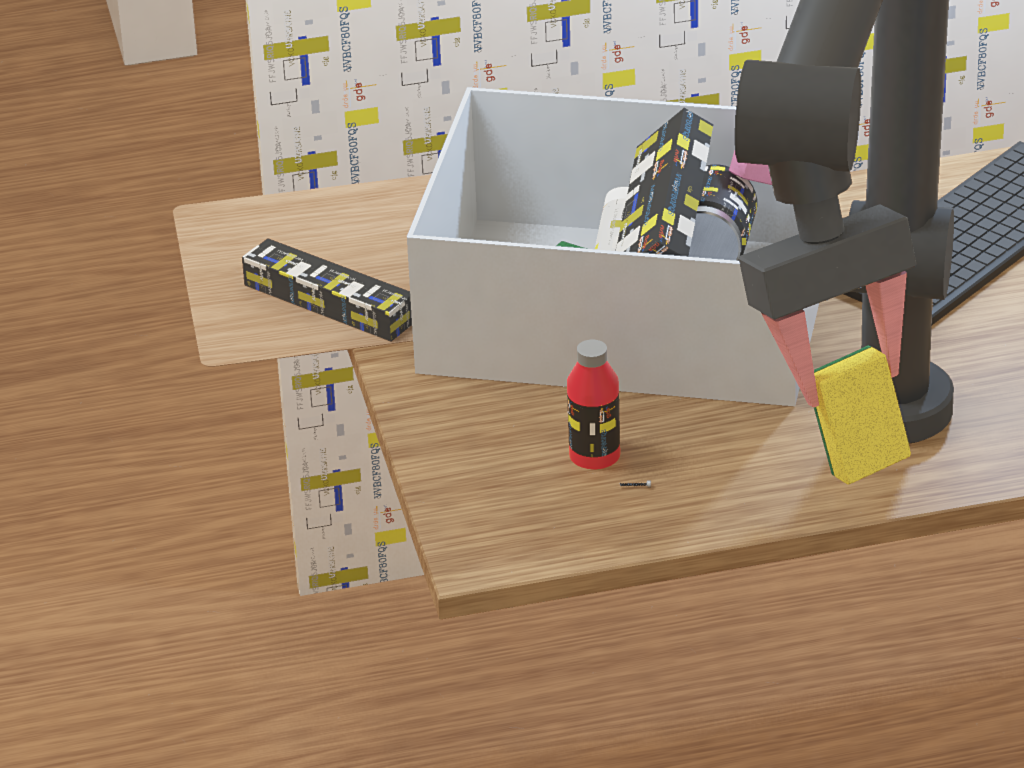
Distance from camera to the bottle at x=593, y=408: does it exceed 6.3 ft? (yes/no) Answer: yes
Distance from point x=580, y=367 to the box at x=666, y=187 (feet)? Answer: 0.8
Work out how far the bottle at x=593, y=408 is from the sponge at x=859, y=415. (Unit: feet) Answer: 1.3
